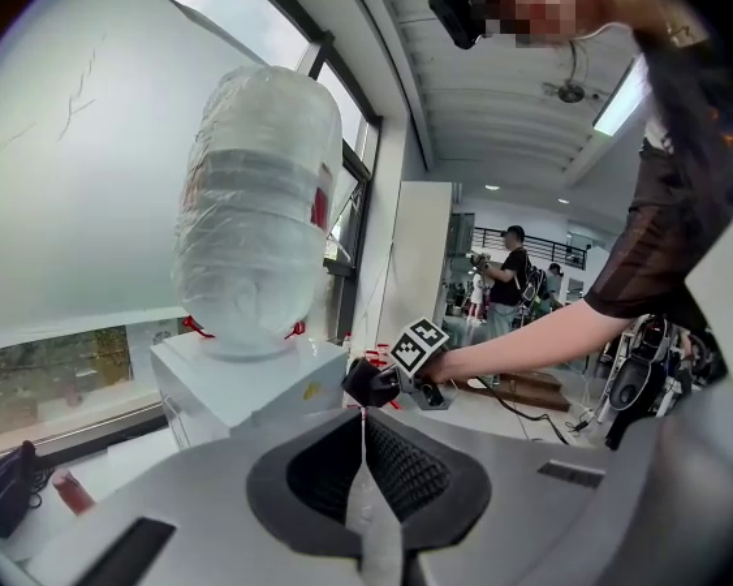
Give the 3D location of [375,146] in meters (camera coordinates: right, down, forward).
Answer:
(0.087, -1.346, 1.601)

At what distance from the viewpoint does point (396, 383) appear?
0.367 metres

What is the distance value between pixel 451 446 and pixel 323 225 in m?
0.335

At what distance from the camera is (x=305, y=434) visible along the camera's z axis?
0.068 metres

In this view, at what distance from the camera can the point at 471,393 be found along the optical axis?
181.9 cm

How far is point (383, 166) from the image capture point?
159.7 centimetres

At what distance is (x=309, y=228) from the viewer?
0.281 metres

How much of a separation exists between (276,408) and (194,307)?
0.174m

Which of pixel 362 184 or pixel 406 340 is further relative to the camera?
pixel 362 184

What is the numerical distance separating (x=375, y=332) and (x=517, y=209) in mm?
7096

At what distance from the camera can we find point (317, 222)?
29.8 cm

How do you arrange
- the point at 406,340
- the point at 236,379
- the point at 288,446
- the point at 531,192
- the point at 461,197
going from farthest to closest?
1. the point at 461,197
2. the point at 531,192
3. the point at 406,340
4. the point at 236,379
5. the point at 288,446

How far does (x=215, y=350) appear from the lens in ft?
0.828

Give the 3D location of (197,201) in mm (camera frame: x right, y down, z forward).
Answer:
(-215, -123, 196)

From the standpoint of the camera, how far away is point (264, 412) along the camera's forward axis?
189 millimetres

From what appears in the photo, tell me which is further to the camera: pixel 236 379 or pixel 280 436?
pixel 236 379

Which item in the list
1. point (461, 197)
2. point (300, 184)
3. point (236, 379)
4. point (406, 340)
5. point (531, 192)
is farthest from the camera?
point (461, 197)

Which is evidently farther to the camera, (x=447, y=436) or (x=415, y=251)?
(x=415, y=251)

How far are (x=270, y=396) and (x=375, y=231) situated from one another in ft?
5.147

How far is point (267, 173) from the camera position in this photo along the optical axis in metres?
0.216

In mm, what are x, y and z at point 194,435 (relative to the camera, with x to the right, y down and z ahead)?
(-274, 221, 202)

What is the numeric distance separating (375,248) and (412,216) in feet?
1.267

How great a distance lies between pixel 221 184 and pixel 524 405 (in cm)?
269.6
